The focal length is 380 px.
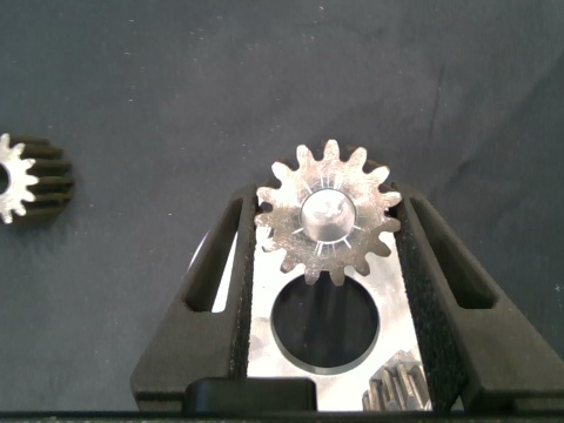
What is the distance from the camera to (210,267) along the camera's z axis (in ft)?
0.299

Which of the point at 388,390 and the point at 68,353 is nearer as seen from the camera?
the point at 388,390

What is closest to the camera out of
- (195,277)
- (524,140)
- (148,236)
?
(195,277)

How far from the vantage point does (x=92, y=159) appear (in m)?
0.193

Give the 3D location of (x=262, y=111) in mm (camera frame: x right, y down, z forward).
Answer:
(-9, -47, 179)

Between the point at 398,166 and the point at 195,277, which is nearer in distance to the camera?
the point at 195,277

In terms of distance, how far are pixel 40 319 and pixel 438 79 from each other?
0.234 metres

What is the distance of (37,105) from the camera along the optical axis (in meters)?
0.194

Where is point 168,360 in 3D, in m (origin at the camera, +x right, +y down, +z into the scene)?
(-0.020, 0.026, 0.068)

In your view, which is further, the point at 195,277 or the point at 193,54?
the point at 193,54

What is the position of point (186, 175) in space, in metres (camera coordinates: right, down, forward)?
(-0.047, -0.018, 0.187)

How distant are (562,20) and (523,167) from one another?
0.063m

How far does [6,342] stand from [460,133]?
0.257m

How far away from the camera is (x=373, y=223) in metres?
0.108

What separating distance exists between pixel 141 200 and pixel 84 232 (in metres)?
0.036

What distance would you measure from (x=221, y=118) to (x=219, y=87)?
0.047ft

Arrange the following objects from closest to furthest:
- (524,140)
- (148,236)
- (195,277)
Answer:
(195,277) → (524,140) → (148,236)

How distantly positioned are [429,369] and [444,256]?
0.089ft

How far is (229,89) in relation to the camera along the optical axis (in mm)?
181

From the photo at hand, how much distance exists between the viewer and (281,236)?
4.39 inches

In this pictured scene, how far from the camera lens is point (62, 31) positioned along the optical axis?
189mm

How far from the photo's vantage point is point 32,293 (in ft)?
0.671

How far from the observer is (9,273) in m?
0.205
